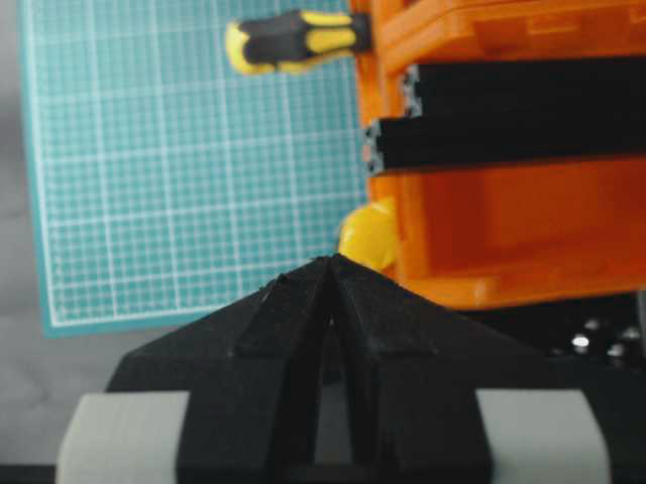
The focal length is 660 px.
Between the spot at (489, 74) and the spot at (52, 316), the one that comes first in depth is the spot at (489, 74).
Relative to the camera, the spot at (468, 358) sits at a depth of 8 centimeters.
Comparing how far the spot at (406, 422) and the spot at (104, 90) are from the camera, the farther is the spot at (104, 90).
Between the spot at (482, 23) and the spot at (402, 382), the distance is 18 centimeters.
